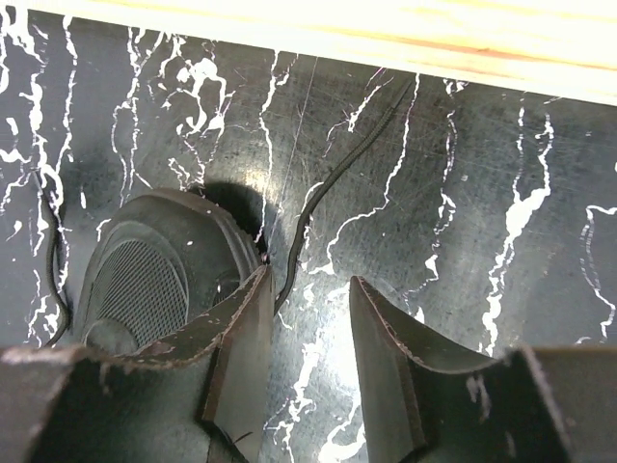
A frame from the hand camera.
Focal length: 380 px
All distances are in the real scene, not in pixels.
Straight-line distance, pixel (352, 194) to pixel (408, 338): 134 mm.
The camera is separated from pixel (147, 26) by 218 mm.
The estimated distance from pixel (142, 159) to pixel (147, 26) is 77 mm.
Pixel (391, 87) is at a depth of 197 mm.
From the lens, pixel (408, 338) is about 84 mm away.
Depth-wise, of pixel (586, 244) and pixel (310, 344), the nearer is pixel (586, 244).
